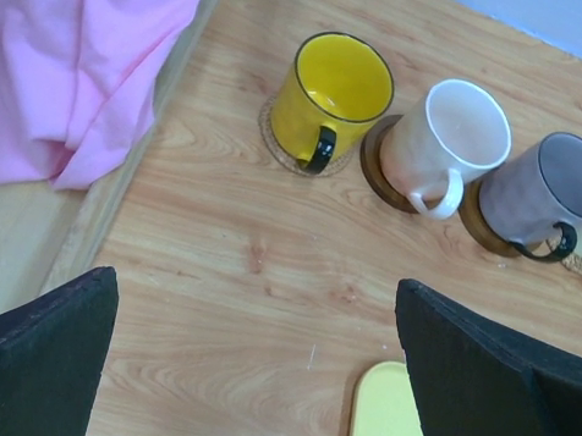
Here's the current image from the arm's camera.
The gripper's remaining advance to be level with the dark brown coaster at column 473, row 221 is 9.4 inches.
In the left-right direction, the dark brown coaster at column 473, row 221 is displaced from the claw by 8.5 inches right.
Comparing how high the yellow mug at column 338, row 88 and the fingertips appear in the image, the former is higher.
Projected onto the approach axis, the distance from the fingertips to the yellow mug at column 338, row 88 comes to 12.4 inches.
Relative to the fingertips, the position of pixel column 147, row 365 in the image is lower.
